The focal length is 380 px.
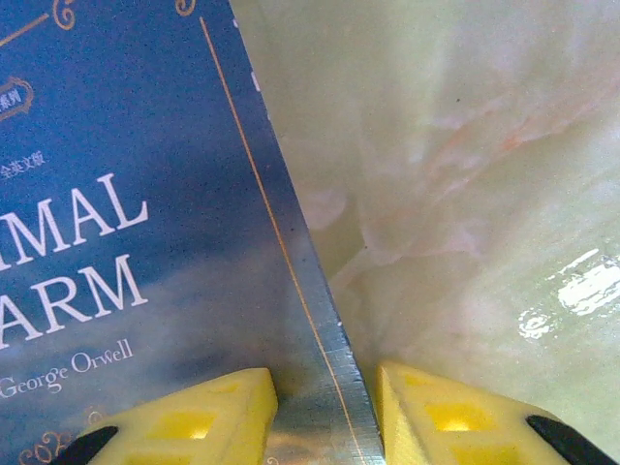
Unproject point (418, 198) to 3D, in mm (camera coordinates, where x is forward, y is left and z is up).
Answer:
(83, -23, 8)

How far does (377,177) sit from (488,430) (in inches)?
2.05

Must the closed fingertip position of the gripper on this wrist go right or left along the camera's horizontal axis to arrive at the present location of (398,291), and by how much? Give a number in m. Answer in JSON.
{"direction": "right", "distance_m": 0.018}

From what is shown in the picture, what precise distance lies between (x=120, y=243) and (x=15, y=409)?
2.26 inches

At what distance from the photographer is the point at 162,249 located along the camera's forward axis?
0.09m

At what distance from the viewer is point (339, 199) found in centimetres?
8.7

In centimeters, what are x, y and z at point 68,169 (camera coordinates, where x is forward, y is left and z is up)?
(8.5, 5.6, 1.5)

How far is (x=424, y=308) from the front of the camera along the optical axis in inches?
3.48

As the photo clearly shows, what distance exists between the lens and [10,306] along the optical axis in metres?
0.10

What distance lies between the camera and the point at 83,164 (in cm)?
8.4

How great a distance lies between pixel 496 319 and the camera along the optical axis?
0.09m

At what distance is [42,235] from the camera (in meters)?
0.09

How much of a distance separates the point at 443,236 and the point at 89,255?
0.270 feet

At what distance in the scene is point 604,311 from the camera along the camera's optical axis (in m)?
0.08

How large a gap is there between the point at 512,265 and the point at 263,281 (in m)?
0.06

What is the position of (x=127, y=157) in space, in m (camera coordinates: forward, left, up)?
(0.082, 0.040, 0.017)

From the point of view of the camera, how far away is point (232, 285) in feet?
0.28

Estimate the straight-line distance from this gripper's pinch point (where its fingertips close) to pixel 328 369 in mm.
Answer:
6

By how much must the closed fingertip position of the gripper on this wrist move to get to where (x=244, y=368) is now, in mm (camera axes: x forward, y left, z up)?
(-2, 18, 4)

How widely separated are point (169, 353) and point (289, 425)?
35mm

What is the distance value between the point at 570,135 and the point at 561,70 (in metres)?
0.01
